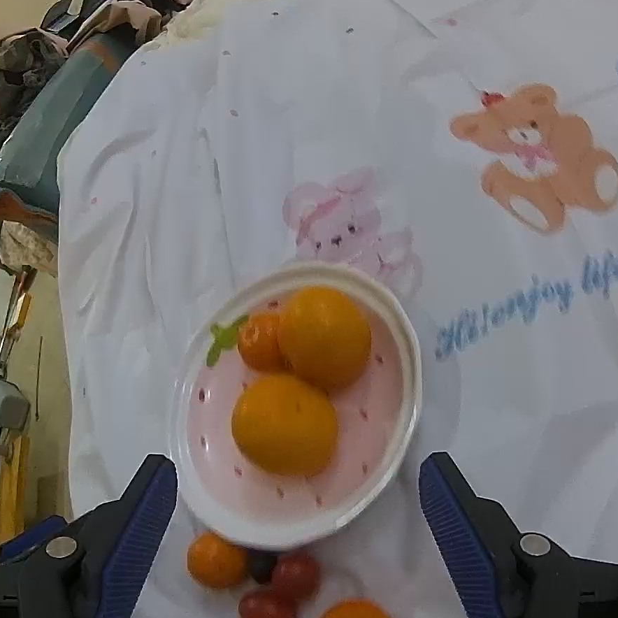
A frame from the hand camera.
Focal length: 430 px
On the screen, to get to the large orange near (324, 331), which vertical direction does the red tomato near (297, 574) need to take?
up
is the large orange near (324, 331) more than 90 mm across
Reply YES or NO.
NO
